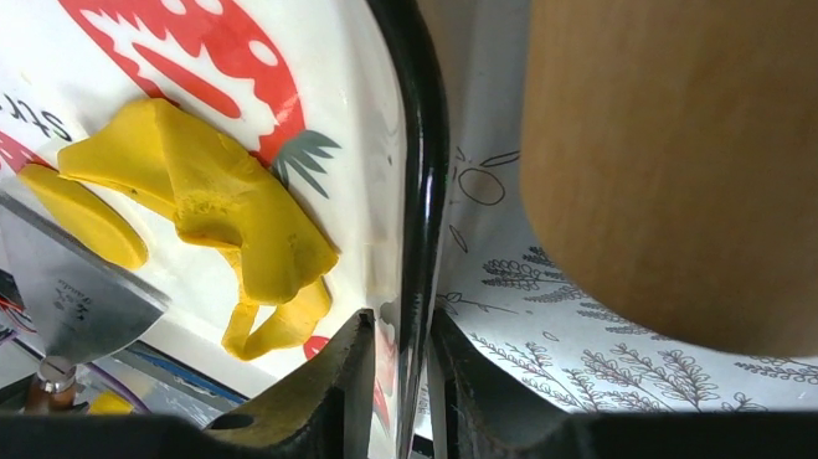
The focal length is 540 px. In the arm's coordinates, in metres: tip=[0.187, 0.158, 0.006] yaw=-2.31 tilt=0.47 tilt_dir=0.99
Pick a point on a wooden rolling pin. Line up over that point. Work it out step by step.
Wooden rolling pin: at (725, 112)
Where the gripper would land: (400, 317)
Offset right in the picture ≈ 0.040 m
Offset up in the picture ≈ 0.111 m
Picture right, in the arm's axes = (cos(yaw), sin(yaw)) = (cos(-2.31), sin(-2.31)) = (-0.674, -0.739)
Picture up, in the arm's axes = (-sin(yaw), cos(yaw)) = (0.739, -0.674)
Move = offset right × picture right + offset up × picture up = 0.040 × (-0.674, -0.739) + 0.111 × (0.739, -0.674) = (0.055, -0.104) m
New position = tip + move = (0.187, 0.158) + (0.055, -0.104) = (0.242, 0.054) m
Distance to move = √(0.055² + (-0.104)²) = 0.118 m
Lined up before the move (within 0.02 m)? 0.118 ≥ 0.02, so no
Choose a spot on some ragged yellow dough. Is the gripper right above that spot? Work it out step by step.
Ragged yellow dough: at (78, 209)
Where the gripper would land: (400, 317)
Offset right in the picture ≈ -0.127 m
Offset up in the picture ≈ -0.013 m, ignoring height (the point only appears above the landing spot because of the viewpoint)
Picture right, in the arm's axes = (cos(yaw), sin(yaw)) = (cos(-2.31), sin(-2.31)) = (-0.674, -0.739)
Picture up, in the arm's axes = (-sin(yaw), cos(yaw)) = (0.739, -0.674)
Move = offset right × picture right + offset up × picture up = -0.127 × (-0.674, -0.739) + (-0.013) × (0.739, -0.674) = (0.076, 0.103) m
New position = tip + move = (0.187, 0.158) + (0.076, 0.103) = (0.263, 0.261) m
Distance to move = √(0.076² + 0.103²) = 0.128 m
Lined up (within 0.02 m)? 0.128 ≥ 0.02, so no
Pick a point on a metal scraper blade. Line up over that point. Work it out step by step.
Metal scraper blade: at (93, 307)
Where the gripper would land: (400, 317)
Offset right in the picture ≈ -0.167 m
Offset up in the picture ≈ -0.100 m
Picture right, in the arm's axes = (cos(yaw), sin(yaw)) = (cos(-2.31), sin(-2.31)) = (-0.674, -0.739)
Picture up, in the arm's axes = (-sin(yaw), cos(yaw)) = (0.739, -0.674)
Move = offset right × picture right + offset up × picture up = -0.167 × (-0.674, -0.739) + (-0.100) × (0.739, -0.674) = (0.039, 0.191) m
New position = tip + move = (0.187, 0.158) + (0.039, 0.191) = (0.226, 0.349) m
Distance to move = √(0.039² + 0.191²) = 0.195 m
Lined up before the move (within 0.02 m)? 0.195 ≥ 0.02, so no
